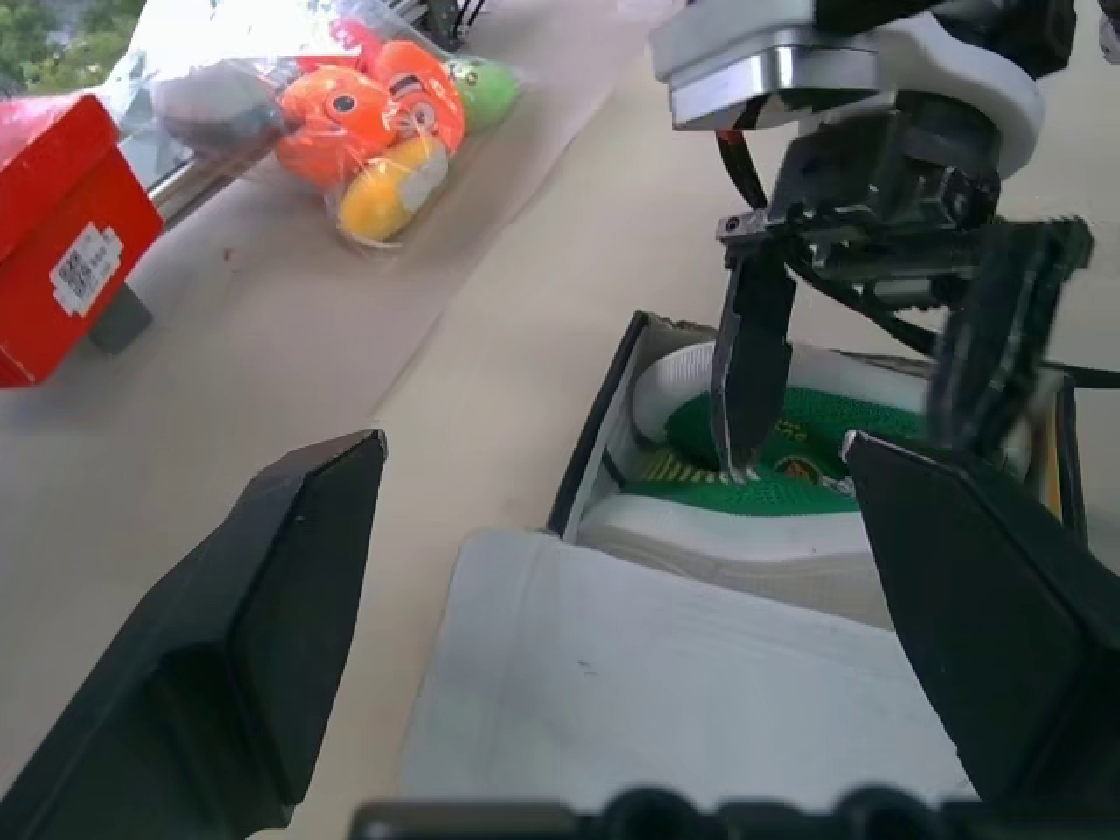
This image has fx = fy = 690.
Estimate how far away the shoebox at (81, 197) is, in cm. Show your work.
Actual size ≈ 12.5 cm
Edge pixels: (81, 97), (81, 336)
Size in pixels = 336 - 97 = 239 px
Distance from the camera = focal length * actual size / size in pixels = 690 * 12.5 / 239 = 36.1 cm
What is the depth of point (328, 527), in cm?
7.9
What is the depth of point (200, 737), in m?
0.061
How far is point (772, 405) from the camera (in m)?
0.240
